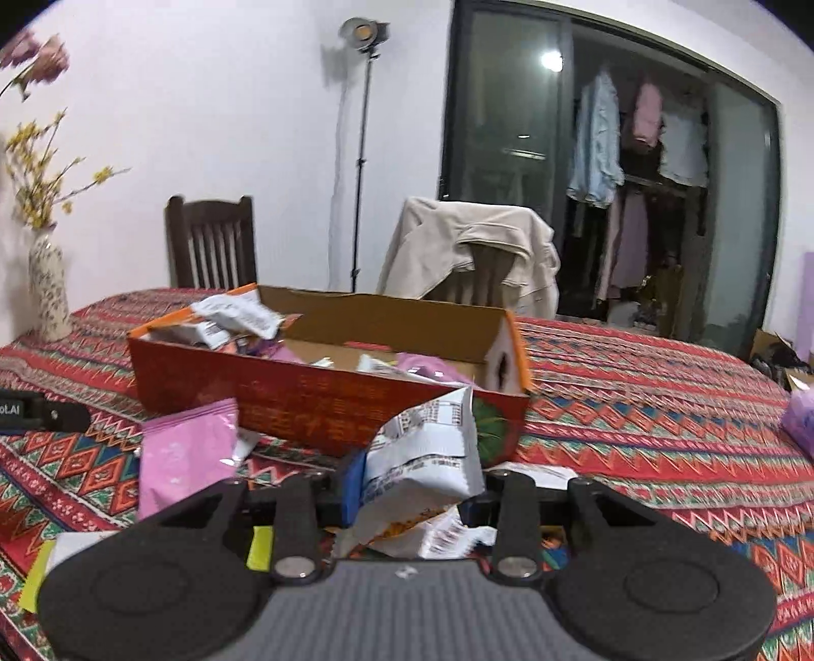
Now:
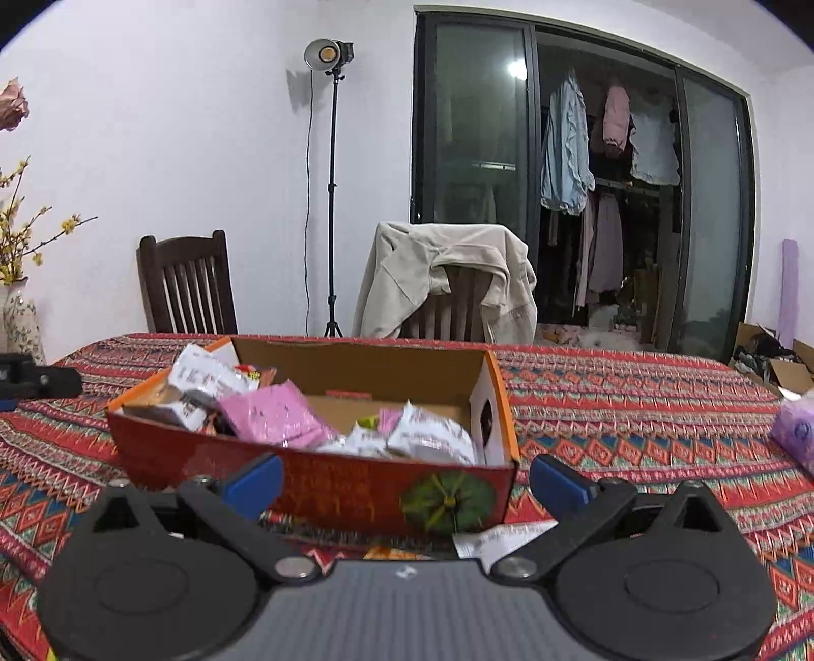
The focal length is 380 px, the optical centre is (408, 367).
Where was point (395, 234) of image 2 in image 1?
[422, 209]
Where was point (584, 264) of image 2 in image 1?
[608, 259]
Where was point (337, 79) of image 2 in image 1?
[371, 57]
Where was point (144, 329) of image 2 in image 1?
[167, 285]
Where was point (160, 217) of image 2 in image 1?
[190, 177]
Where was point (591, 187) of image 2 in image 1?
[620, 182]
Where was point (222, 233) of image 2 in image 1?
[249, 199]
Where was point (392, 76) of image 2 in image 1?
[426, 57]
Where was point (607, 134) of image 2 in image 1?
[637, 130]
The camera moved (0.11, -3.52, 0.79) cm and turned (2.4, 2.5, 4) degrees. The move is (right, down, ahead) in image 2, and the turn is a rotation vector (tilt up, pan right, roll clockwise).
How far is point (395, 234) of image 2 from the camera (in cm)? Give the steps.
Same point in image 1: (422, 209)
Lens distortion: too large to triangulate
Depth by eye: about 113.2 cm
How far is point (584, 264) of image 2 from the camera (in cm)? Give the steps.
Same point in image 1: (608, 259)
Lens distortion: too large to triangulate
Depth by eye: about 281.1 cm
